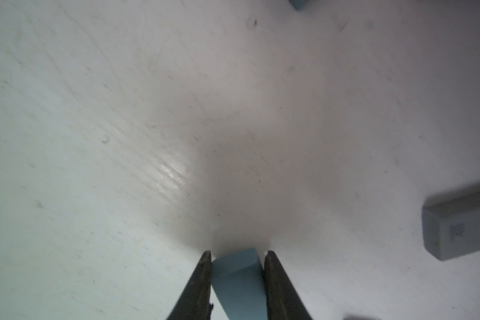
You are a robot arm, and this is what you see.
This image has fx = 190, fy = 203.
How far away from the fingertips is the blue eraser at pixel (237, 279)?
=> 0.3 inches
